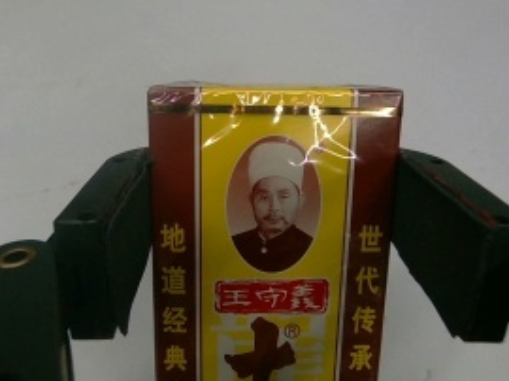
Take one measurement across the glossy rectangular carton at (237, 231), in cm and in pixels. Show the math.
Physical span ≈ 5.4 cm
Edges: (153, 231), (389, 231)
Span in pixels = 389 - 153 = 236 px
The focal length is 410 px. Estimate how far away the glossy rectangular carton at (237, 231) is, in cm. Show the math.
Depth = focal length * physical span / span in pixels = 410 * 5.4 / 236 = 9.4 cm
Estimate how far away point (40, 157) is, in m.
0.21
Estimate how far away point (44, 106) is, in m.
0.23
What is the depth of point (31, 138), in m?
0.22
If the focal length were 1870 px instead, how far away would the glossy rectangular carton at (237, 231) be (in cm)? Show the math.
Depth = focal length * physical span / span in pixels = 1870 * 5.4 / 236 = 42.8 cm
